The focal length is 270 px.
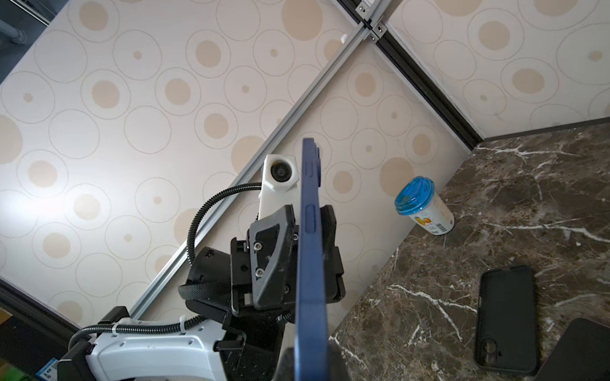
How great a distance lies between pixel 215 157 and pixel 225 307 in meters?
0.470

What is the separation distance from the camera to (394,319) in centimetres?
53.2

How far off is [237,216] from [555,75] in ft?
2.336

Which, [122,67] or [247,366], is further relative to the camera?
[122,67]

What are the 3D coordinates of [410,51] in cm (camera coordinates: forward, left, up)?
(71.4, -27.7, 33.7)

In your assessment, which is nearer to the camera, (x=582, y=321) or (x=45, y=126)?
(x=582, y=321)

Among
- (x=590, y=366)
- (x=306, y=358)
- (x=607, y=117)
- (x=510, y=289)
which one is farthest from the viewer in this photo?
(x=607, y=117)

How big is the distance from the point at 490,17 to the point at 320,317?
2.095 ft

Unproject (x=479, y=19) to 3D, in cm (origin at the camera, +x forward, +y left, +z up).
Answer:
(52.0, -33.3, 30.3)

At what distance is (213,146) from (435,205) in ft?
1.757

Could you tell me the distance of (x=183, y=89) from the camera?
0.676 metres

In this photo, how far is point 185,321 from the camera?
32.9 centimetres

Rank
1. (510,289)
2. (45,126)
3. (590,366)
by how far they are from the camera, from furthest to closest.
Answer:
(45,126), (510,289), (590,366)

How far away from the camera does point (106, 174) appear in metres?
0.662

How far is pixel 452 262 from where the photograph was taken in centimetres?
50.7

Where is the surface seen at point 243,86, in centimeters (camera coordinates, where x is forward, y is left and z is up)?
(69.2, 15.1, 24.2)

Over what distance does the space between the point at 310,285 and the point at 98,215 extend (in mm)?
771

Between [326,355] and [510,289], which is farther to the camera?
[510,289]

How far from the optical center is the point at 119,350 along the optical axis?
32.1cm

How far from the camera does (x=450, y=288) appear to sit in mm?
471

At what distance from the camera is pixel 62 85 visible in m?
0.644

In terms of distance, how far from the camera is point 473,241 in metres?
0.500

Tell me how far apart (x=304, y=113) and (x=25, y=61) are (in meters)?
0.633
